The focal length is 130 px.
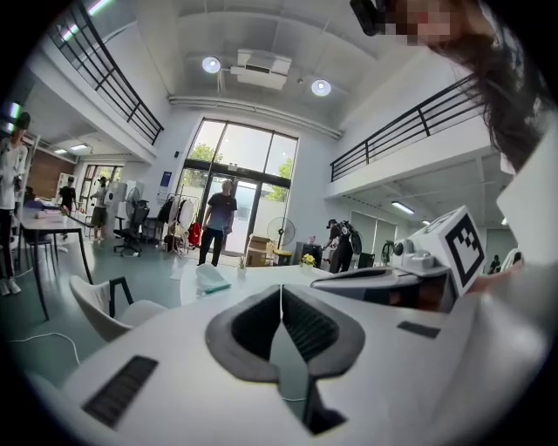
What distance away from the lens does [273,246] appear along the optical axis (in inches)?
140.38

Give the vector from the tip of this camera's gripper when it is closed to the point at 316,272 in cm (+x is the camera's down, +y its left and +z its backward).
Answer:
(42.9, -34.2, -104.8)

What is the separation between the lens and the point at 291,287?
9.6cm

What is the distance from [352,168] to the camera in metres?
3.32

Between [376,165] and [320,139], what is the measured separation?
2.56 m

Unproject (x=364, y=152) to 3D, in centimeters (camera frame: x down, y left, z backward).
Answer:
(-176.3, -219.9, -280.8)

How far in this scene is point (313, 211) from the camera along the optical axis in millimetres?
3982

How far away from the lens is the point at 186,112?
3.06 m

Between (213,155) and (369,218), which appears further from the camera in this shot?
(369,218)

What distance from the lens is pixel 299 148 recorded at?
12.969 feet

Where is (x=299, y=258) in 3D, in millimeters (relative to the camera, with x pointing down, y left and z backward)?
(954, -508, -3248)

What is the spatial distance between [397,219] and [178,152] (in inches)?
351.41

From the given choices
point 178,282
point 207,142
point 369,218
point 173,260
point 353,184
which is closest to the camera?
point 178,282

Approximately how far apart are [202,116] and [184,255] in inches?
172.61

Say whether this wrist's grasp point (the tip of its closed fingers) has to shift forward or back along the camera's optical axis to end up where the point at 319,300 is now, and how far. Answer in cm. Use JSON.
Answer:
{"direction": "back", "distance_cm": 3.8}

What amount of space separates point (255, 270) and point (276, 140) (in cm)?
438.7

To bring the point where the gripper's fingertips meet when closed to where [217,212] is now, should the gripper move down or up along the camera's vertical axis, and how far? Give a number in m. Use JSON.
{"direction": "up", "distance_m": 0.193}

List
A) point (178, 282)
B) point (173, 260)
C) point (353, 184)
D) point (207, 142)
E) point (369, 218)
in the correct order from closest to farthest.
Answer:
1. point (178, 282)
2. point (173, 260)
3. point (353, 184)
4. point (207, 142)
5. point (369, 218)

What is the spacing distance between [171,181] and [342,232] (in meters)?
4.66

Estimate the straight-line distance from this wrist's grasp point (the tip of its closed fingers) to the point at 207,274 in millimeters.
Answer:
642

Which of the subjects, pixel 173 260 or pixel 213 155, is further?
pixel 213 155

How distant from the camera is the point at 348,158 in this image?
3311 millimetres

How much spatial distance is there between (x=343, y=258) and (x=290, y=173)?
9.791ft

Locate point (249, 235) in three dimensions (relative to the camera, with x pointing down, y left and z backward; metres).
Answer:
(0.434, 0.879, -3.799)

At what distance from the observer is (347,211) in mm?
4283

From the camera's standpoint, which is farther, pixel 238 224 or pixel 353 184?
pixel 238 224

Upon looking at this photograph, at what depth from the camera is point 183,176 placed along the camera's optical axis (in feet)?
11.26
